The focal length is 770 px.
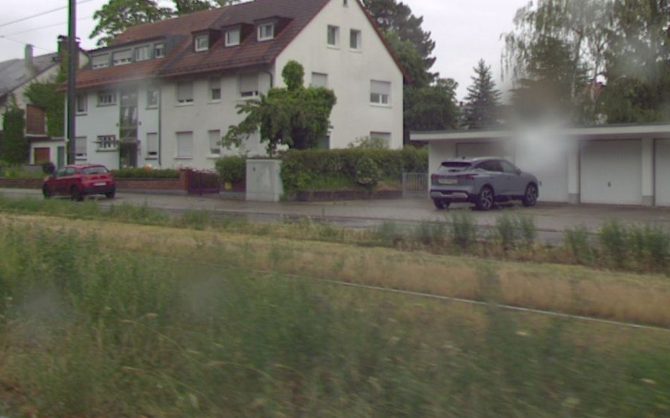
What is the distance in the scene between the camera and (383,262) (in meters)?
11.8

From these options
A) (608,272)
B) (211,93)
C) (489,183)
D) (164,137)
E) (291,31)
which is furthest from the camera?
(164,137)

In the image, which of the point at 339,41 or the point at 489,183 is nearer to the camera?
the point at 489,183

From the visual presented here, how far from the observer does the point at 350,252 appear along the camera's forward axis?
1284cm

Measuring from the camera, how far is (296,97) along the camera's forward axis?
3124cm

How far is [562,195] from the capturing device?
86.5ft

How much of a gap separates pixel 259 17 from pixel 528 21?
15328mm

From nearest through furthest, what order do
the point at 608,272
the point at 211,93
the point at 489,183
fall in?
1. the point at 608,272
2. the point at 489,183
3. the point at 211,93

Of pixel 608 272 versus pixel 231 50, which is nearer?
pixel 608 272

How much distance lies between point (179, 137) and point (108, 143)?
7.89 meters

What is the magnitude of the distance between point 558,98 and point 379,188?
18.0 metres

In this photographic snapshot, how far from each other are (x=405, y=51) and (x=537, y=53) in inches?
1366

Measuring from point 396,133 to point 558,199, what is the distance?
713 inches

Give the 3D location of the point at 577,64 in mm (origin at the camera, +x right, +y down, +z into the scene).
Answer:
(14115, -8163, 43193)

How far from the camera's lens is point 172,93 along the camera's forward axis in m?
43.7

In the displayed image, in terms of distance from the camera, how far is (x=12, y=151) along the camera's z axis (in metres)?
59.4

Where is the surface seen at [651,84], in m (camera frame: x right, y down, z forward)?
(20.43, -7.75, 47.56)

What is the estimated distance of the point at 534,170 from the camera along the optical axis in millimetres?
27155

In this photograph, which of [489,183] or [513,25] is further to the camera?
[513,25]

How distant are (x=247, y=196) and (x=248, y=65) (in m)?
10.8

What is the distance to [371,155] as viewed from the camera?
3258 centimetres

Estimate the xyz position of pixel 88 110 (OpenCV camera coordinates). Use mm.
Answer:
(-15787, -6244, 50874)

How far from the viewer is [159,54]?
46732 millimetres
